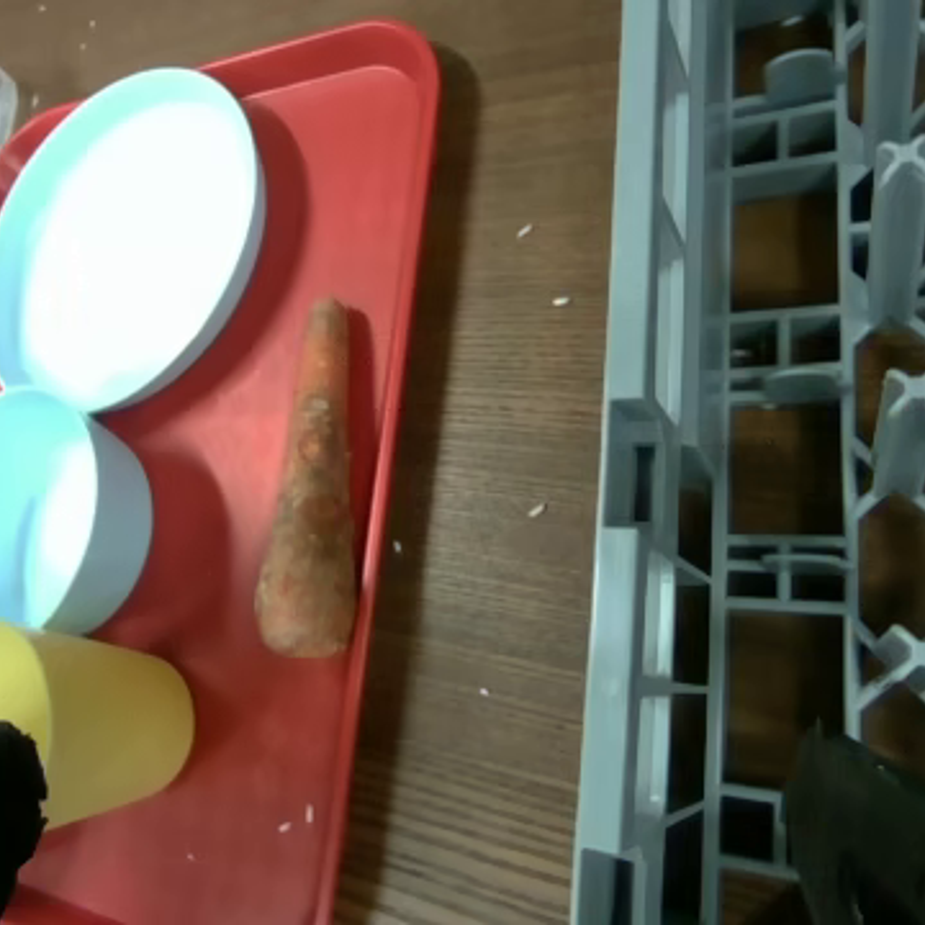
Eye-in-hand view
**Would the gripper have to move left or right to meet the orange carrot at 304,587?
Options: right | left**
left

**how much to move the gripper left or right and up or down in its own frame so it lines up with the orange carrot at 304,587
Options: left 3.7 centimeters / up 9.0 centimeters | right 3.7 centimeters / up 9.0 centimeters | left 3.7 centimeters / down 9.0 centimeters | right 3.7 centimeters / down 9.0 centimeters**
left 3.7 centimeters / down 9.0 centimeters

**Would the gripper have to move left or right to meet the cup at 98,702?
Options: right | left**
left

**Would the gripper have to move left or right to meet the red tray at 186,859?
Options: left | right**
left

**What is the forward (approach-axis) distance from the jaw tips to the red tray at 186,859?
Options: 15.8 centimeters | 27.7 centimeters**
15.8 centimeters

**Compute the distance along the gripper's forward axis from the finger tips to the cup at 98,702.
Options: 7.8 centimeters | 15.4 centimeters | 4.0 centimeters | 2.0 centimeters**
15.4 centimeters

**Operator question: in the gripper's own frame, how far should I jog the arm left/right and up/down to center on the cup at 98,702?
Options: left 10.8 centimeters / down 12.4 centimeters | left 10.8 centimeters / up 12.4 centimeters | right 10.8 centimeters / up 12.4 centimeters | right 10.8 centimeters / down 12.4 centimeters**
left 10.8 centimeters / down 12.4 centimeters

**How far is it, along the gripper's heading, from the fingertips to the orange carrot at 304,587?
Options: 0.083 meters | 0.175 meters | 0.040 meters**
0.175 meters

